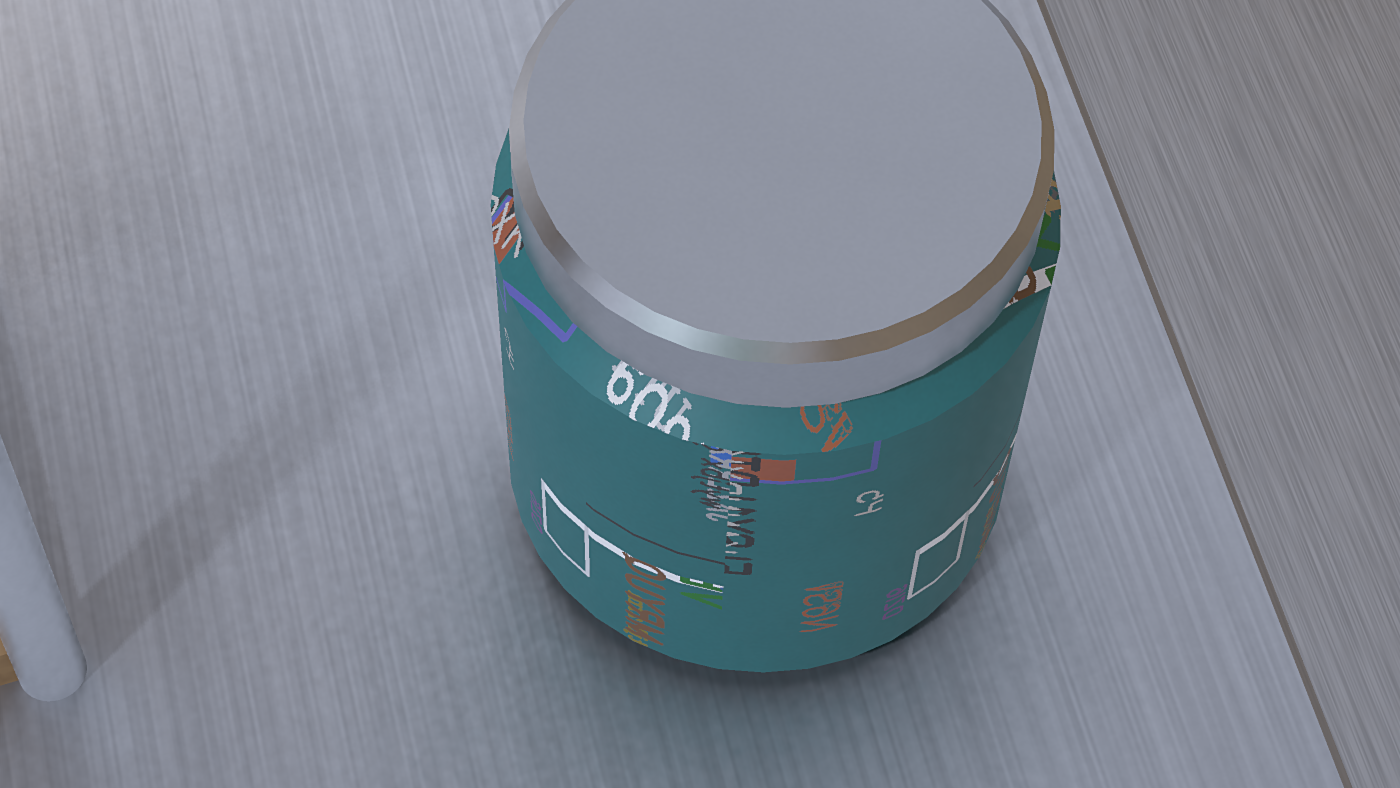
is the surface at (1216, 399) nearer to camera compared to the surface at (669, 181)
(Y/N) N
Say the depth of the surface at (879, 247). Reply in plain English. 37.6 centimetres or so.
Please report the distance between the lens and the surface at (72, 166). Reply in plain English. 49.4 centimetres, roughly.
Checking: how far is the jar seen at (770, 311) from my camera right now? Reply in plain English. 37.1 centimetres.
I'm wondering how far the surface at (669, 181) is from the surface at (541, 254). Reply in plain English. Somewhere around 1.9 centimetres.
